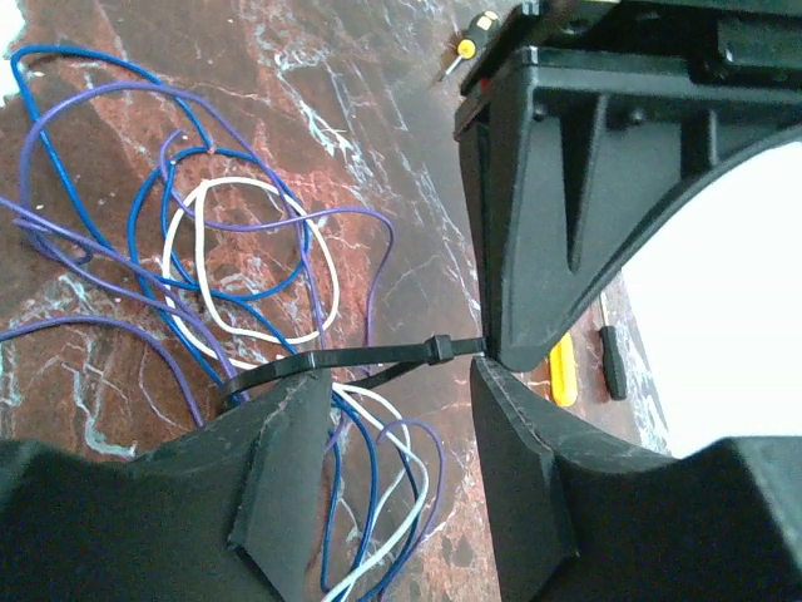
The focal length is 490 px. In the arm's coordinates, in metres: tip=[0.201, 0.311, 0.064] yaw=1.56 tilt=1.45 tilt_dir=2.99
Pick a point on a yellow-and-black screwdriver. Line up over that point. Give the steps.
Yellow-and-black screwdriver: at (483, 25)
Going straight down, the gripper lands at: (385, 364)
Offset right in the image ≈ 0.135 m
Offset up in the image ≈ 0.366 m
Image right, in the arm's axes = (cos(yaw), sin(yaw)) = (cos(1.56), sin(1.56)) = (0.011, 1.000)
Image up, in the arm's axes = (-sin(yaw), cos(yaw)) = (-1.000, 0.011)
Move = offset right · image right + offset up · image up = 0.135 · (0.011, 1.000) + 0.366 · (-1.000, 0.011) = (-0.365, 0.139) m
Target = tip + move = (0.201, 0.311) + (-0.365, 0.139) = (-0.164, 0.450) m
Length of the move = √((-0.365)² + 0.139²) = 0.391 m
Lined up before moving (within 0.02 m)? 0.391 ≥ 0.02, so no
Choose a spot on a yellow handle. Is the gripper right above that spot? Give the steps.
Yellow handle: at (567, 375)
Going straight down, the gripper lands at: (385, 364)
Offset right in the image ≈ 0.231 m
Offset up in the image ≈ 0.074 m (measured in the arm's xy plane; from this camera angle, the point appears below the landing spot)
Image right, in the arm's axes = (cos(yaw), sin(yaw)) = (cos(1.56), sin(1.56)) = (0.011, 1.000)
Image up, in the arm's axes = (-sin(yaw), cos(yaw)) = (-1.000, 0.011)
Move = offset right · image right + offset up · image up = 0.231 · (0.011, 1.000) + 0.074 · (-1.000, 0.011) = (-0.071, 0.232) m
Target = tip + move = (0.201, 0.311) + (-0.071, 0.232) = (0.130, 0.543) m
Length of the move = √((-0.071)² + 0.232²) = 0.243 m
Lined up (within 0.02 m)? 0.243 ≥ 0.02, so no
